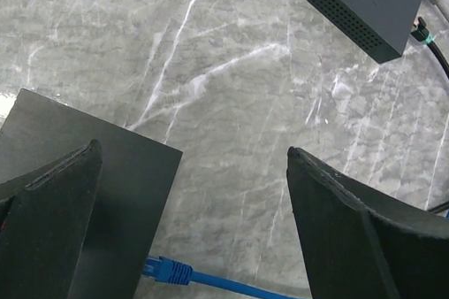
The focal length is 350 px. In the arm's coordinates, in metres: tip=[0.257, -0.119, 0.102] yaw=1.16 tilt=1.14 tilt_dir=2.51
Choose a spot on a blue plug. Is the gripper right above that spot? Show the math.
Blue plug: at (166, 271)
Going straight down, the gripper lands at: (151, 161)
Offset right in the picture ~ 0.014 m
Offset up in the picture ~ -0.064 m
Picture right, in the arm's axes = (cos(yaw), sin(yaw)) = (cos(1.16), sin(1.16)) = (0.399, 0.917)
Picture up, in the arm's axes = (-sin(yaw), cos(yaw)) = (-0.917, 0.399)
Move = offset right * picture right + offset up * picture up = 0.014 * (0.399, 0.917) + (-0.064) * (-0.917, 0.399) = (0.064, -0.013) m
Goal = tip + move = (0.257, -0.119) + (0.064, -0.013) = (0.321, -0.132) m
Distance to move = sqrt(0.064**2 + (-0.013)**2) = 0.065 m
Lined up (within 0.02 m)? 0.065 >= 0.02, so no
